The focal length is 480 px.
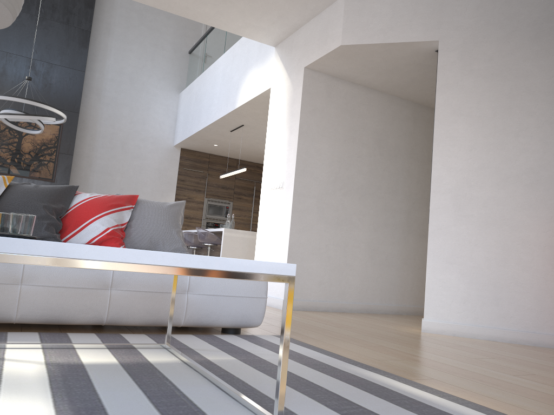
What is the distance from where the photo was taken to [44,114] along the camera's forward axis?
7.89m

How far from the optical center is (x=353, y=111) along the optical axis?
17.3 ft

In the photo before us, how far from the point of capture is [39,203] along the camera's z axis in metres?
2.91

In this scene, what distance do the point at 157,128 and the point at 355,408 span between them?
8267mm

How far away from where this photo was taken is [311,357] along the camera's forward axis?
7.53 feet

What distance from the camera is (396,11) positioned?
4.33 m

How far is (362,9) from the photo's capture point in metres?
4.43

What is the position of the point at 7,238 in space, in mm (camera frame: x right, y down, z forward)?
(-557, 63, 990)

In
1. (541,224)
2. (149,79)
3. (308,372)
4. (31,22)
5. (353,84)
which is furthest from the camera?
(149,79)

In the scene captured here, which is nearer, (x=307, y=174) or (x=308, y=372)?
(x=308, y=372)

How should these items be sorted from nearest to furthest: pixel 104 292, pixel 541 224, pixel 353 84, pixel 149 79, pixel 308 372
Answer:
pixel 308 372
pixel 104 292
pixel 541 224
pixel 353 84
pixel 149 79

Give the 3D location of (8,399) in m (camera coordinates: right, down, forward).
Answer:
(-0.73, 0.52, 1.30)

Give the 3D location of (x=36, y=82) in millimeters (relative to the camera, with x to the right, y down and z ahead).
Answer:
(-3944, -2054, 7869)

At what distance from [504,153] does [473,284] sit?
3.59 ft

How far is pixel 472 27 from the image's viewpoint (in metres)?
4.12

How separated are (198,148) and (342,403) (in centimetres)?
808

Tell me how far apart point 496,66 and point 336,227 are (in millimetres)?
2131

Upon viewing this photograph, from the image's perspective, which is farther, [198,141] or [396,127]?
[198,141]

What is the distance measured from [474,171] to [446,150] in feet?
0.94

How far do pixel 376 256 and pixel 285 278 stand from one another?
4178mm

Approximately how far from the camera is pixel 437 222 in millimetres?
3981

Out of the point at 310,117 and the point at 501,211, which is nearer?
the point at 501,211

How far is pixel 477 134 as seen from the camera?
3983mm
